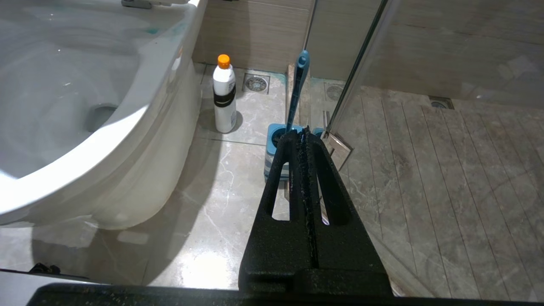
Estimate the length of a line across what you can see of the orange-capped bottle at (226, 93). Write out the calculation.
True size ≈ 6.0 cm
Endpoints: (213, 93), (235, 93)
Apparent size = 235 - 213 = 22 px
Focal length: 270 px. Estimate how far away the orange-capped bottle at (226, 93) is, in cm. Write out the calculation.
Distance = focal length · true size / apparent size = 270 · 6.0 / 22 = 73.6 cm
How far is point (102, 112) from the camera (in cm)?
62.7
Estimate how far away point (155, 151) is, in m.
0.569
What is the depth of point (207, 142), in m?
0.818
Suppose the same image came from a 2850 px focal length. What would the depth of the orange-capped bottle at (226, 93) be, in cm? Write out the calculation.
Distance = focal length · true size / apparent size = 2850 · 6.0 / 22 = 777.3 cm
